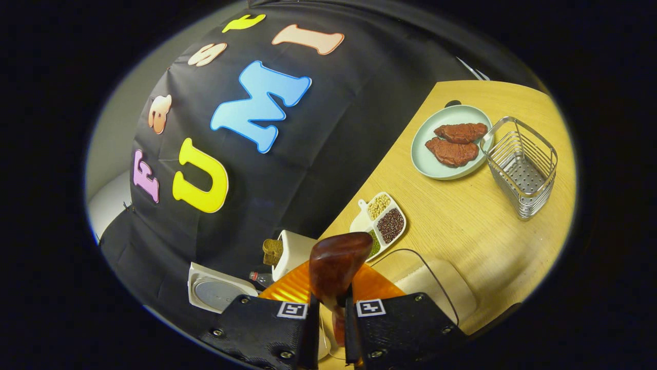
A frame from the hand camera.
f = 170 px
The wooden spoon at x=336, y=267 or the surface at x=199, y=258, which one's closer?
That would be the wooden spoon at x=336, y=267.
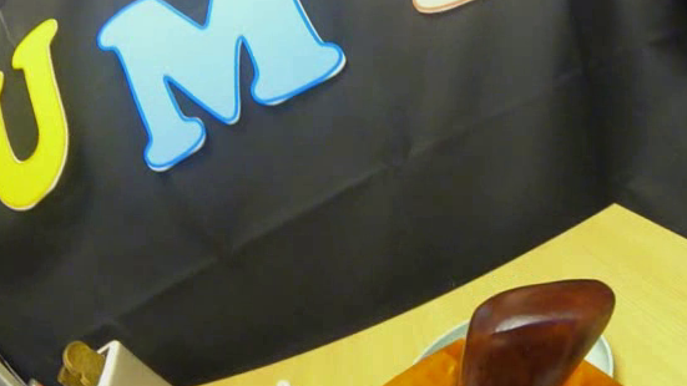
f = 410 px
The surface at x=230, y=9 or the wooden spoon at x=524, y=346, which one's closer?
That would be the wooden spoon at x=524, y=346.
